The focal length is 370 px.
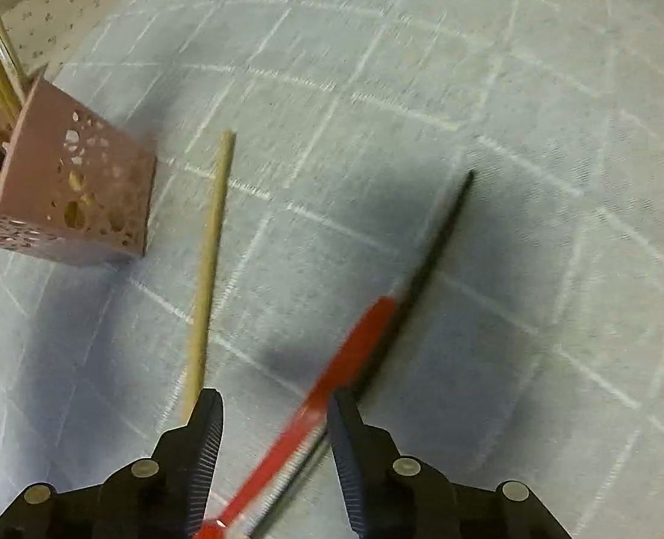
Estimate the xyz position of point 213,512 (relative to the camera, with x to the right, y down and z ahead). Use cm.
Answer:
(-5.7, 12.2, 15.0)

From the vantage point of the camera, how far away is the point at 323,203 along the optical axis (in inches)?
6.84

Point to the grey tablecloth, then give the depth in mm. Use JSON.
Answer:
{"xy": [515, 183], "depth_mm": 157}

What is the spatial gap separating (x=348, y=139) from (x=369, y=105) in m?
0.024

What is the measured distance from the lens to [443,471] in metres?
0.136

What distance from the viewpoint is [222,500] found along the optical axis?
15.1 cm

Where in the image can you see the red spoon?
(323, 393)

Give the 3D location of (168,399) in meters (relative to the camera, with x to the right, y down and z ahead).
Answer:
(-0.083, 0.067, 0.169)

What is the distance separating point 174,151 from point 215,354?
0.124 metres

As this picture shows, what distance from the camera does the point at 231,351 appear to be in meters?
0.167

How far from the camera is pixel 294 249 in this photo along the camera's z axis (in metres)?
0.172

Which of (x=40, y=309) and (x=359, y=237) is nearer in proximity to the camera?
(x=359, y=237)

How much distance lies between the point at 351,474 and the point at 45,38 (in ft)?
2.208

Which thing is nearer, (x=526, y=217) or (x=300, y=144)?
(x=526, y=217)

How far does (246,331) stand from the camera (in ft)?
0.551

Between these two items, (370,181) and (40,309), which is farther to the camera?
(40,309)

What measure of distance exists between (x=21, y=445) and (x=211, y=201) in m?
0.243

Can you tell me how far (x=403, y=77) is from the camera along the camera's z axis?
181 mm

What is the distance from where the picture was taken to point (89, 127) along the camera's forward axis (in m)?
0.145
